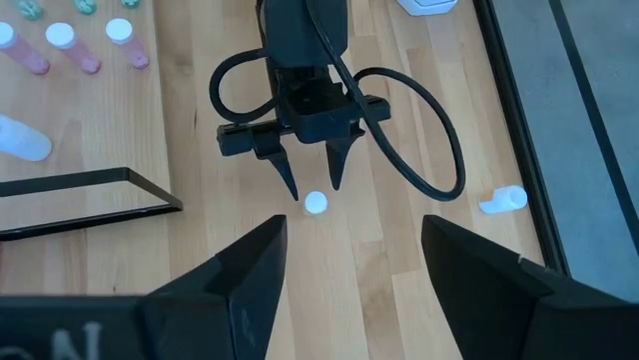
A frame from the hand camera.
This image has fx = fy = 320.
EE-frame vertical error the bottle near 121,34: 8.0 centimetres up
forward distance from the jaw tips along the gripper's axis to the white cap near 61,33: 26.9 centimetres
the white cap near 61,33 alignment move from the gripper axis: 28.0 centimetres left and 8.0 centimetres up
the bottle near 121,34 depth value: 34.6 centimetres
